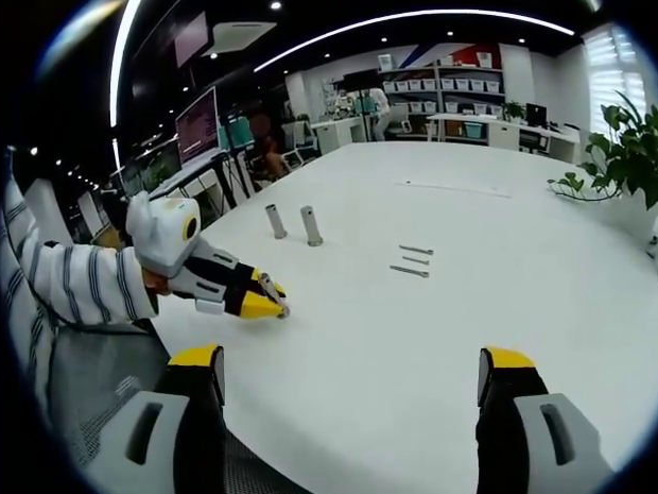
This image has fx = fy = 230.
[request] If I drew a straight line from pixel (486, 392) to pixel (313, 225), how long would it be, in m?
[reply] Straight line: 0.327 m.
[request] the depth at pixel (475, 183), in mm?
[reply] That's 459 mm.
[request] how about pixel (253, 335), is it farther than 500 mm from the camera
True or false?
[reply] False.
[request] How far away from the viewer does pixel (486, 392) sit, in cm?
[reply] Pixel (486, 392) sits about 6.1 cm away.
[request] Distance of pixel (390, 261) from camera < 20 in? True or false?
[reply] True.
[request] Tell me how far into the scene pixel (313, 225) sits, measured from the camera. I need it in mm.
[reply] Depth: 361 mm.
